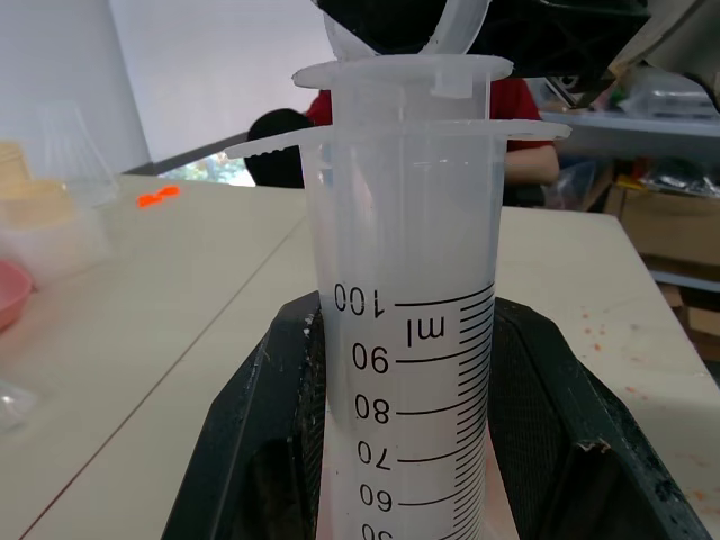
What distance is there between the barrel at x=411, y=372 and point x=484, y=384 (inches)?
0.7 in.

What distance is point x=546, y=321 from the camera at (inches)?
3.1 in.

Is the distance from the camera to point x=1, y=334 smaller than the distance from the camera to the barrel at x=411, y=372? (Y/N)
N.

